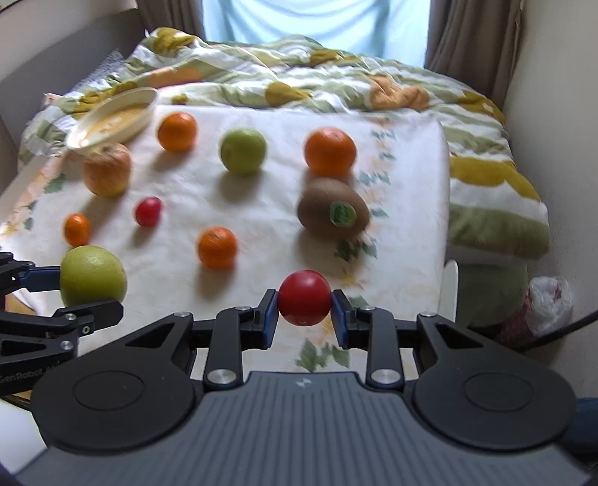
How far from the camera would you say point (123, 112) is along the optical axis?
426 millimetres

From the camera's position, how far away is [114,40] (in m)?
1.045

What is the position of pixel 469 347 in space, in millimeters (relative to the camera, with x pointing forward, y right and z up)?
(67, 50, -35)

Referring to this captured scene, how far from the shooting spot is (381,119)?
37.0 cm

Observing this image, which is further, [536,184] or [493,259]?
[536,184]

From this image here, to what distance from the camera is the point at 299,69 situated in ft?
3.211

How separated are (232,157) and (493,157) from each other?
66.1 centimetres

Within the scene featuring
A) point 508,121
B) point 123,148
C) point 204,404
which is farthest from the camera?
point 508,121

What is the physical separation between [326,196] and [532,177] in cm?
90.2

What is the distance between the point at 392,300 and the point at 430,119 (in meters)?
0.290

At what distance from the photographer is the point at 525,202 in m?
0.380

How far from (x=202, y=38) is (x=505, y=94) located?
164.3 centimetres

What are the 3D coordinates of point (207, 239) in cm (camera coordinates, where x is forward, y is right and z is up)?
(21.5, -7.5, -0.8)

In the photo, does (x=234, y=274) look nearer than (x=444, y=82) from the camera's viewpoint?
Yes

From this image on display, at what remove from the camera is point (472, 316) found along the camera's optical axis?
1.627 feet

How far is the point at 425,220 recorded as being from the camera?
0.244 metres

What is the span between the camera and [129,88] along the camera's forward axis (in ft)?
2.821

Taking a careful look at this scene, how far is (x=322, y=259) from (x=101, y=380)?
198 millimetres

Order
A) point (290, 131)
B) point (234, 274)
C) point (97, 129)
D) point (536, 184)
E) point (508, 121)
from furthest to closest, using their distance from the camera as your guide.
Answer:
point (508, 121) → point (536, 184) → point (97, 129) → point (290, 131) → point (234, 274)

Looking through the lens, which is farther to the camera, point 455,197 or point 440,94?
point 440,94

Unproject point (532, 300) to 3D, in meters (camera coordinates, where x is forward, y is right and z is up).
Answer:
(0.463, 0.530, -0.162)

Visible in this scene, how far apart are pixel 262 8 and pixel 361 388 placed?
1.735m

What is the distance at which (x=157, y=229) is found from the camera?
0.255m
